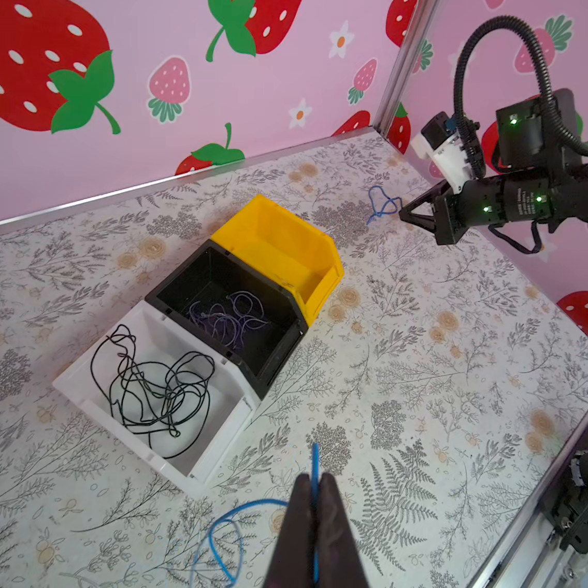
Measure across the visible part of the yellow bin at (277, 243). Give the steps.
Actual size ~ 18.5 cm
Edge pixels: (240, 210), (331, 292)
Apparent size = sqrt((331 - 240)**2 + (292 - 210)**2) = 122 px
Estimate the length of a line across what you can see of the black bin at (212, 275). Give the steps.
Actual size ~ 18.2 cm
Edge pixels: (180, 264), (287, 357)
Apparent size = sqrt((287 - 180)**2 + (357 - 264)**2) = 142 px
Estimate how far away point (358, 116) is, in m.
0.875
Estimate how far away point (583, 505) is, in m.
0.472
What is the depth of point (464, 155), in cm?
44.0
